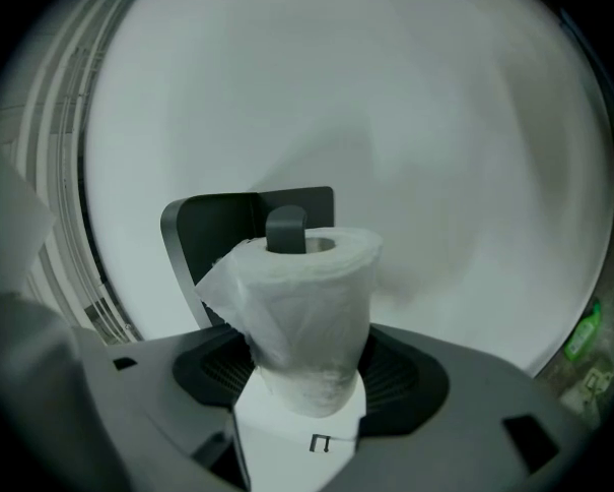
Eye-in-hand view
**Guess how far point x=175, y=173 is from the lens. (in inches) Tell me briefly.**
The distance from the camera to point x=175, y=173 is 7.9 in.

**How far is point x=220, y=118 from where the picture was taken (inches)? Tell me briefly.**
The z-distance from the camera to point x=220, y=118 is 6.7 in.

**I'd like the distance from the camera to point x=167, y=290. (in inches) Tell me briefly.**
The depth of point x=167, y=290 is 12.0 in.

